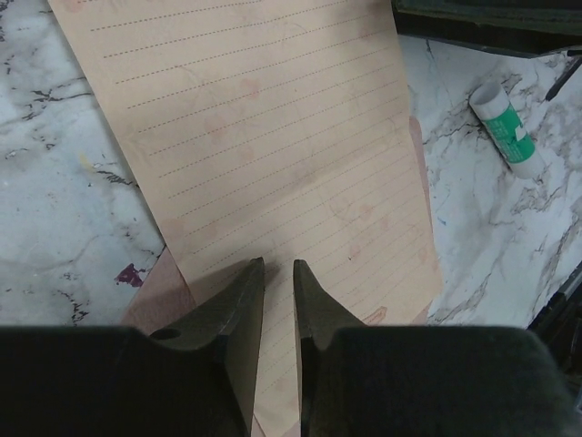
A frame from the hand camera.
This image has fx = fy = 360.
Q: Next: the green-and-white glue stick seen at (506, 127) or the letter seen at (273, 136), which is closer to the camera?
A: the letter
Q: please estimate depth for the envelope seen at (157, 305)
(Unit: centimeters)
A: 13.2 centimeters or so.
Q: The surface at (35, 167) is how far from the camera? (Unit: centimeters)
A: About 10.8 centimeters from the camera.
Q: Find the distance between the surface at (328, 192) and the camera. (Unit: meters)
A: Roughly 0.170 meters from the viewpoint.
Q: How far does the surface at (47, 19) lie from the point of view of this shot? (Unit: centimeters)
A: 10.6 centimeters.
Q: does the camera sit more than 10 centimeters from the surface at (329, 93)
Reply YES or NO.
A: YES.
